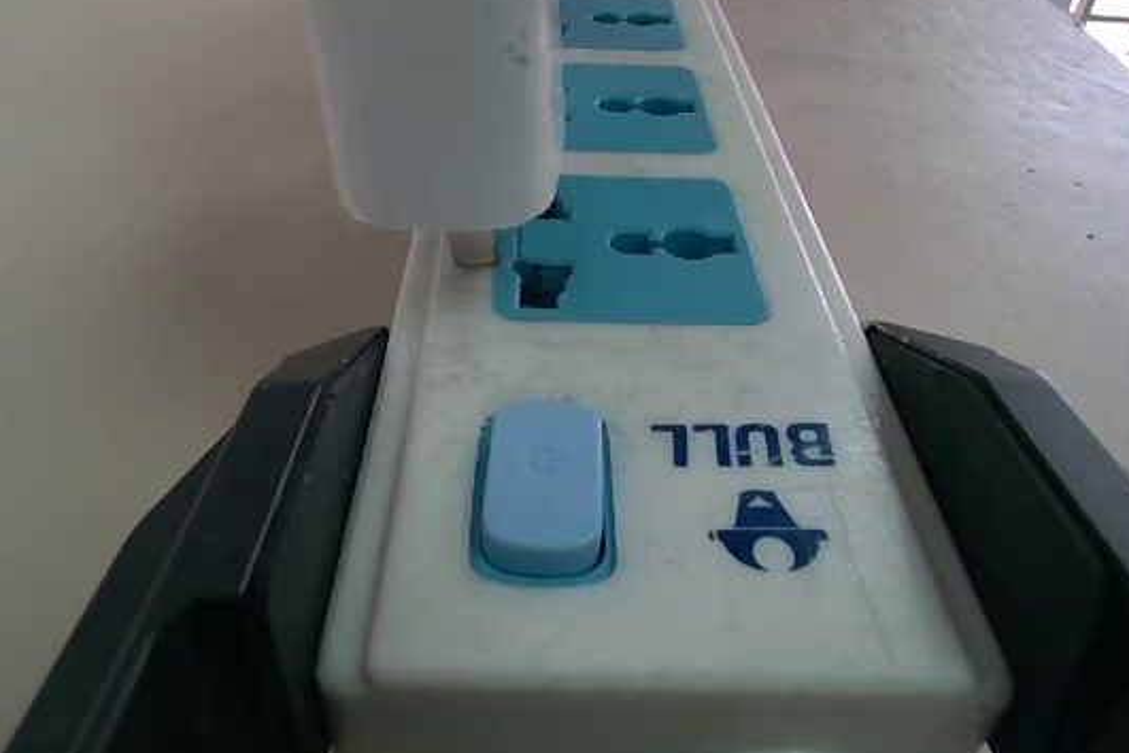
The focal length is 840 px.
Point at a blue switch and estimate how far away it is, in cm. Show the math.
Pixel: (541, 488)
Endpoints: (473, 492), (613, 492)
Size in the image = 613 − 473 = 140 px
True size ≈ 1.3 cm
Distance from the camera = focal length × true size ÷ size in the image = 840 × 1.3 ÷ 140 = 7.8 cm
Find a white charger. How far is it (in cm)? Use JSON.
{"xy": [426, 5], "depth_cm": 6.9}
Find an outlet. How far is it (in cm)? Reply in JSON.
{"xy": [636, 247], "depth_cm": 11.5}
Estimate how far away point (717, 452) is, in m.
0.08
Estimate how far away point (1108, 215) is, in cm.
18.2
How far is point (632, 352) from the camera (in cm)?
9.5
